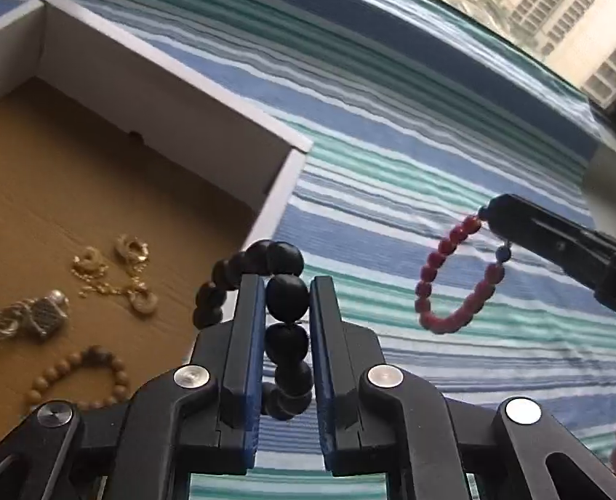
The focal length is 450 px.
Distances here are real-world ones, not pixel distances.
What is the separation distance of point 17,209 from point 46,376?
14.4cm

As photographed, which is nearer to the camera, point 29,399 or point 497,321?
point 29,399

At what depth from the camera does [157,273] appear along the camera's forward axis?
0.360 m

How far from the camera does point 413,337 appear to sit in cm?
45.4

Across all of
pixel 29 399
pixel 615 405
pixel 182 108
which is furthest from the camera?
pixel 615 405

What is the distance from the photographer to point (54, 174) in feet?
1.155

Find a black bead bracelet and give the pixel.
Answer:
[287, 301]

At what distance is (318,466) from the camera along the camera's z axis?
34.0cm

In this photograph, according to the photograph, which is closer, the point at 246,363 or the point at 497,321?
the point at 246,363

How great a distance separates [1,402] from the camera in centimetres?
24.7

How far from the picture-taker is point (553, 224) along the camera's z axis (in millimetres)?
196

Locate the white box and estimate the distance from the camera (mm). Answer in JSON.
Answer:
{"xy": [171, 73], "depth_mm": 359}

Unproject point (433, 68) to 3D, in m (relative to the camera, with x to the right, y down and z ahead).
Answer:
(0.215, -0.297, 0.691)

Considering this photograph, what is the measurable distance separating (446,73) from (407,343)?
0.486 meters

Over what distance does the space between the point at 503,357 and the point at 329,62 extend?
494mm

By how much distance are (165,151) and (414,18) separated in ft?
1.541

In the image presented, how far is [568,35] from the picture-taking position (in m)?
0.805

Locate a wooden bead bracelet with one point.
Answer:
(76, 374)

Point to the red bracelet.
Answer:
[454, 276]

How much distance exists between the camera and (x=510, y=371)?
0.494 metres

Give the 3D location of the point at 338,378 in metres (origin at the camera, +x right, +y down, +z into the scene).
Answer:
(0.006, 0.024, 0.081)
